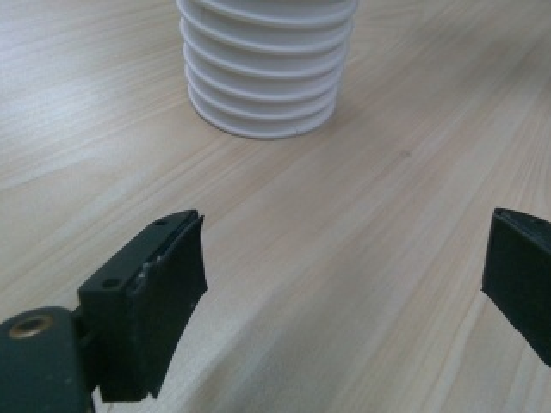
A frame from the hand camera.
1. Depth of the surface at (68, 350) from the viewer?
58 mm
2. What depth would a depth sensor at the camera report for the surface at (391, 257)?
159 mm
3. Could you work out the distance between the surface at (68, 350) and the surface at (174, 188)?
121 mm
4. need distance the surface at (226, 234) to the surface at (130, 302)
96 mm
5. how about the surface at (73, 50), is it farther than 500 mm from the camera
no
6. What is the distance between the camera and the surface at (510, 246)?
79 mm
